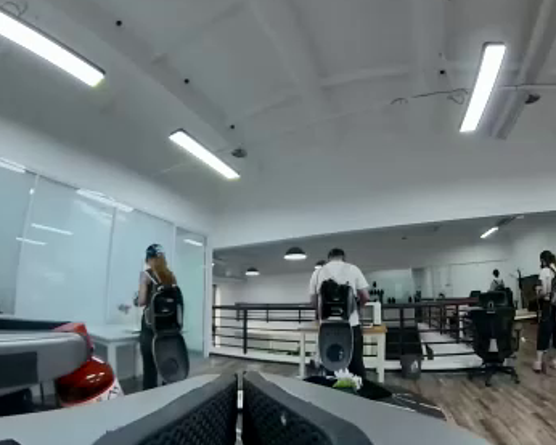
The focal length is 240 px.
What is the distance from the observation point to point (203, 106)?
312.8 centimetres

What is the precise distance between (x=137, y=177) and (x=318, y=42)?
117.31 inches

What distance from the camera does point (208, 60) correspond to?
8.389 ft

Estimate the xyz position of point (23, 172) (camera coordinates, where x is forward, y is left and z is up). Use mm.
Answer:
(1779, 2658, 653)

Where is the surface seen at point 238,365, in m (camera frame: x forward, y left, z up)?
(3.453, 0.588, -2.296)

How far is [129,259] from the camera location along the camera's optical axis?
2883 millimetres

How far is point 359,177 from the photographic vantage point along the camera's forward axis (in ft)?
13.081

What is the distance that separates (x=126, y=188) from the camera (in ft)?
10.048

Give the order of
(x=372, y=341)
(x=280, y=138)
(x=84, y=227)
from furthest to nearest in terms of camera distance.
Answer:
(x=280, y=138) > (x=372, y=341) > (x=84, y=227)

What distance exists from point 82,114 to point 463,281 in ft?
24.877

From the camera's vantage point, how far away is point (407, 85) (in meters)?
2.971

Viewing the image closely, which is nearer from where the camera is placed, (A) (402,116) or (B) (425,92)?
(B) (425,92)

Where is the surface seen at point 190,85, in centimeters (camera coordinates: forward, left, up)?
(287.4, 107.1, 180.4)

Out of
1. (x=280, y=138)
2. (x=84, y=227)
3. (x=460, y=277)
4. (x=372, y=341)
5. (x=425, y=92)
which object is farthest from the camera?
(x=460, y=277)

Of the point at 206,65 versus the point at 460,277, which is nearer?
the point at 206,65

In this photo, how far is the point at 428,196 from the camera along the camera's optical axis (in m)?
3.515

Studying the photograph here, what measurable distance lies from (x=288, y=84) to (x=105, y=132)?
2.566m

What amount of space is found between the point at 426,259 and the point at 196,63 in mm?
5812

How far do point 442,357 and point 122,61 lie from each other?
19.049 feet

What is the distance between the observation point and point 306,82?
2957 millimetres

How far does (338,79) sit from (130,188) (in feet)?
10.345

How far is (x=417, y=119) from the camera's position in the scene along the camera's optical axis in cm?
352.4

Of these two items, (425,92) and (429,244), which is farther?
(429,244)
